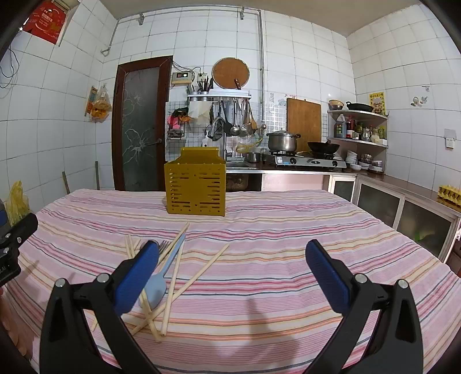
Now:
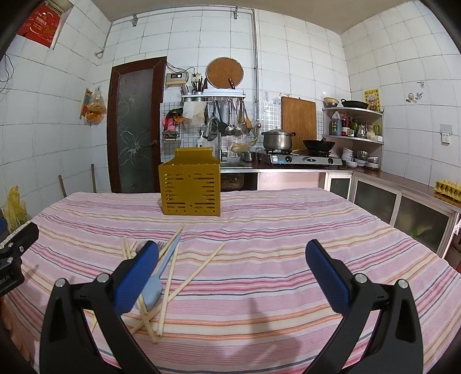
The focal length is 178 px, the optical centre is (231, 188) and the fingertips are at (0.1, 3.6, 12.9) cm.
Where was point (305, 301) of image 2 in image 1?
[310, 303]
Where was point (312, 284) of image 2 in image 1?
[316, 285]
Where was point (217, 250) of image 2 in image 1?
[222, 250]
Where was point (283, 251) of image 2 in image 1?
[289, 252]
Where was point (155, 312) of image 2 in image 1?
[159, 311]
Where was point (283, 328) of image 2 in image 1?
[287, 329]
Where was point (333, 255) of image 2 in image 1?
[335, 256]
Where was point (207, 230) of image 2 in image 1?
[211, 230]
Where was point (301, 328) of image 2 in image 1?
[305, 329]
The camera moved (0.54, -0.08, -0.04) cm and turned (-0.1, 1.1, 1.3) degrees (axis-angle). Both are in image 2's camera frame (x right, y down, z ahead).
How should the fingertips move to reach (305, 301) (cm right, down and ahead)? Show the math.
Same point in image 1: (310, 303)
Lens distortion: too large to triangulate
Depth ≈ 17.3 cm
Right of the camera ≈ 9.2 cm
Down from the camera ≈ 13.9 cm
Offset = (right, down, depth) - fingertips = (9.2, 13.9, 17.3) - (0.1, 3.6, 12.9) = (9.1, 10.3, 4.4) cm
Between the fingers? no
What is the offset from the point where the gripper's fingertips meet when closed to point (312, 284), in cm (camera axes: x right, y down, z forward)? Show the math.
Same point in image 1: (316, 285)
Lens distortion: too large to triangulate
Depth ≈ 20.1 cm
Right of the camera ≈ 11.2 cm
Down from the camera ≈ 13.1 cm
Offset = (right, down, depth) - fingertips = (11.2, 13.1, 20.1) - (0.1, 3.6, 12.9) = (11.1, 9.5, 7.2) cm
Between the fingers? no
